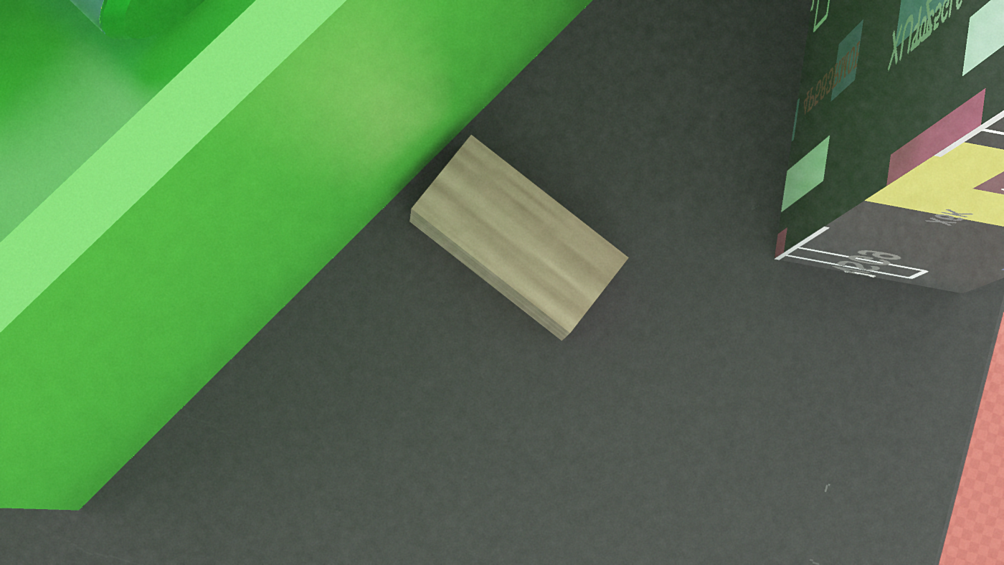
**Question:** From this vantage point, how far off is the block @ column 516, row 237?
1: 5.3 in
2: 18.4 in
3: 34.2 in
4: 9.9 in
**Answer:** 2

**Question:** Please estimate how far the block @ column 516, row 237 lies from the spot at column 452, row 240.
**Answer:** 0.7 in

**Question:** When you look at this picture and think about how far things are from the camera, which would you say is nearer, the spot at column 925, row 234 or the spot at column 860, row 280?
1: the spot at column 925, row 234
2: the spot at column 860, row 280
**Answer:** 1

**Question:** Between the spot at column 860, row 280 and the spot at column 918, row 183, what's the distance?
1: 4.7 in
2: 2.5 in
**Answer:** 1

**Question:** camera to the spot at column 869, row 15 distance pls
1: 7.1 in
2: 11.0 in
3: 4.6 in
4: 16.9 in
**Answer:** 4

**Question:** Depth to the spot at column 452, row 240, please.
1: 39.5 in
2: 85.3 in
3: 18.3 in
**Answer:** 3

